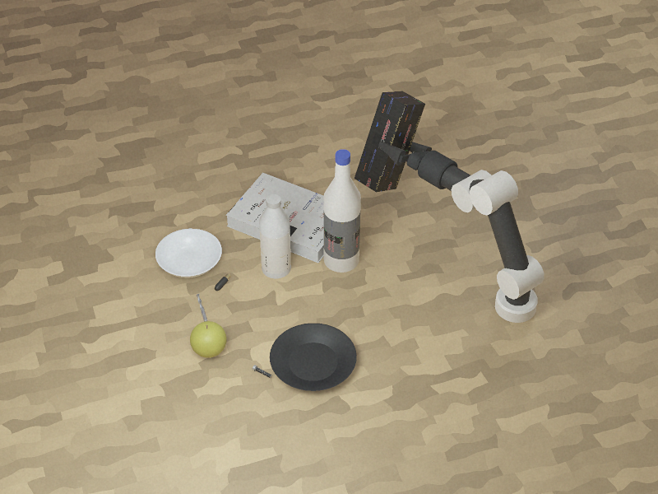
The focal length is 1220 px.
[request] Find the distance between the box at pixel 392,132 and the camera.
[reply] Around 8.5ft
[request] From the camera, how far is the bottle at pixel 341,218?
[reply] Around 8.2ft
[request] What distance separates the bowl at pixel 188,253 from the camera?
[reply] Around 8.7ft
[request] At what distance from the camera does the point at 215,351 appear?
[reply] Around 7.9ft
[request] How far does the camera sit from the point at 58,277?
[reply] Around 8.5ft
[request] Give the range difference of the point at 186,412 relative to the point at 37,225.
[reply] Around -1.2ft
